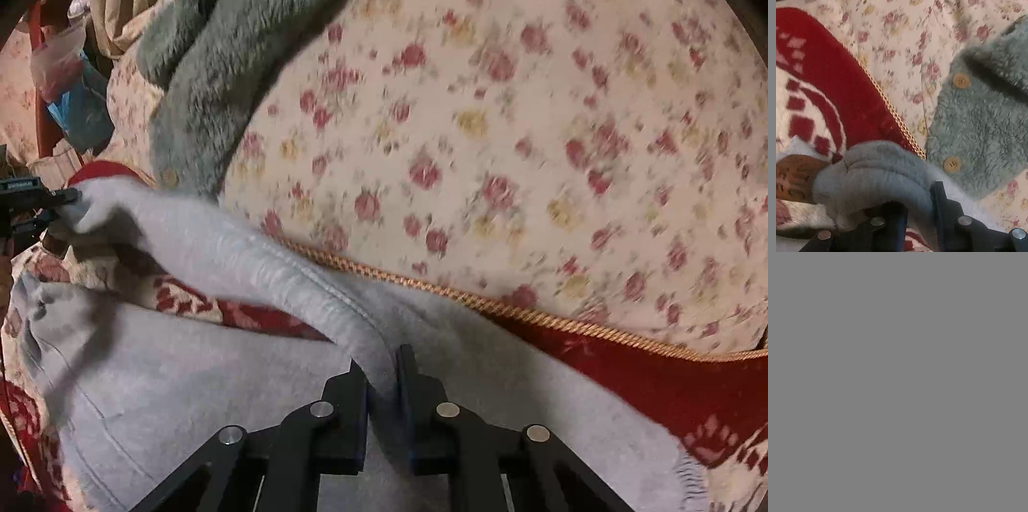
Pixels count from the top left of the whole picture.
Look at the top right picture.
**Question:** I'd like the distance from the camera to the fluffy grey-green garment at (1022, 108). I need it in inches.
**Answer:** roughly 8.3 in

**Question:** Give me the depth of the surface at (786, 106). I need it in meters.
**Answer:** roughly 0.171 m

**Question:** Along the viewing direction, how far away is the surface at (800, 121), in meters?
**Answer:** roughly 0.177 m

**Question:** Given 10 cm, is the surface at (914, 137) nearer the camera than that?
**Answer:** no

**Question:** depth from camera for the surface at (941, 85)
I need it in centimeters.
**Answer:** roughly 26.7 cm

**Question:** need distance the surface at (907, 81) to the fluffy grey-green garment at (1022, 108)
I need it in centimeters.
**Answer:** roughly 18.4 cm

